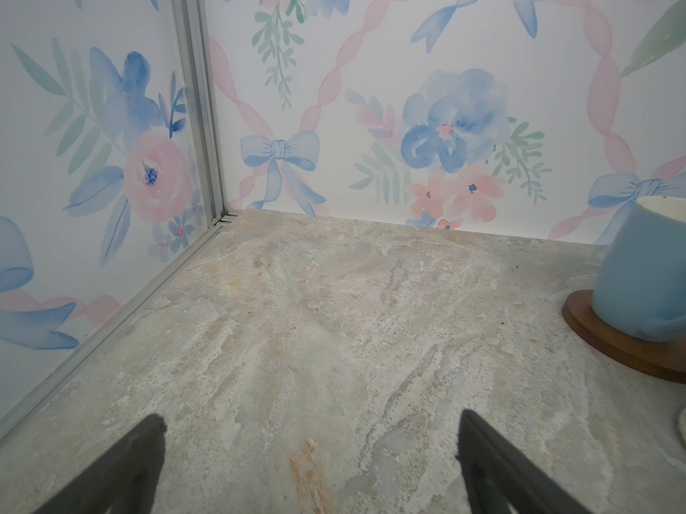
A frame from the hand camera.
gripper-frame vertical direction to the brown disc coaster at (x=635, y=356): down
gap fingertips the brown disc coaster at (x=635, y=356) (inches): 12.8
